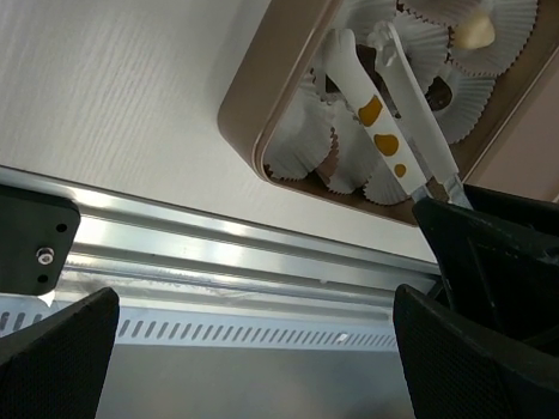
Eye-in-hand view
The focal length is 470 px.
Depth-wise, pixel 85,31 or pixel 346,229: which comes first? Pixel 85,31.
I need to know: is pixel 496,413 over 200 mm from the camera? No.
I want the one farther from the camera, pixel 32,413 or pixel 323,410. Pixel 323,410.
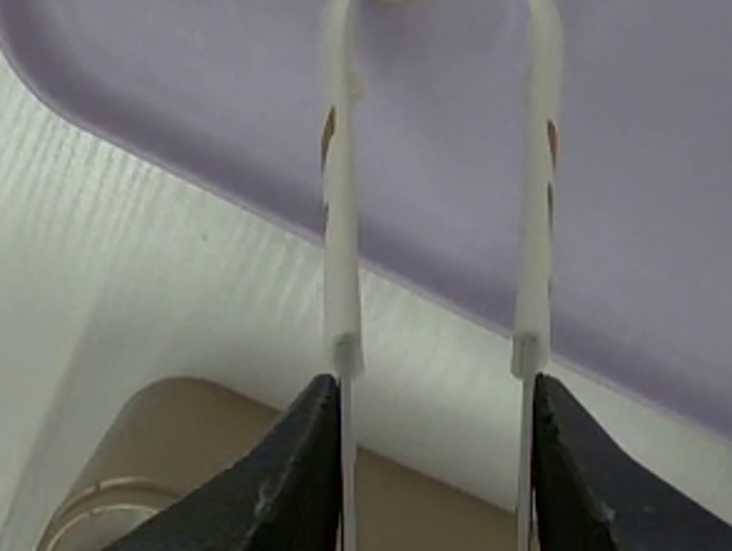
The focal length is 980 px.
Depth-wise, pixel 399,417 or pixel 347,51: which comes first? Pixel 347,51.
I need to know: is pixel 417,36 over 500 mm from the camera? No.
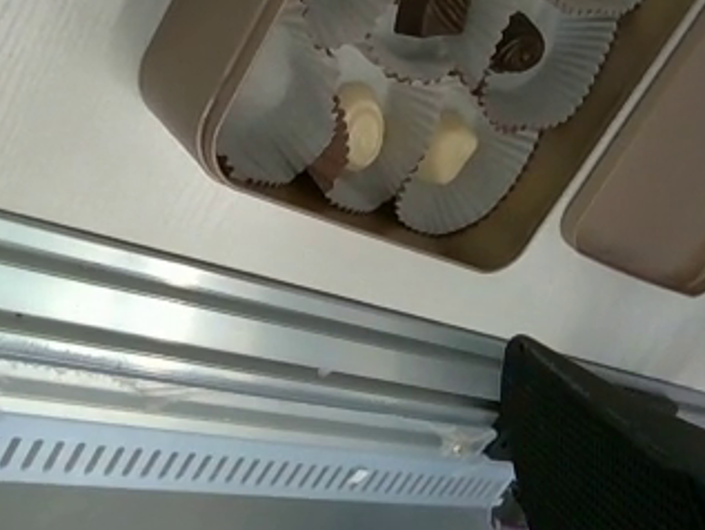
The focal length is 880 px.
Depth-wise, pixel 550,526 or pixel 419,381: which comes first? Pixel 550,526.
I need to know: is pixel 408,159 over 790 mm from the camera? No.
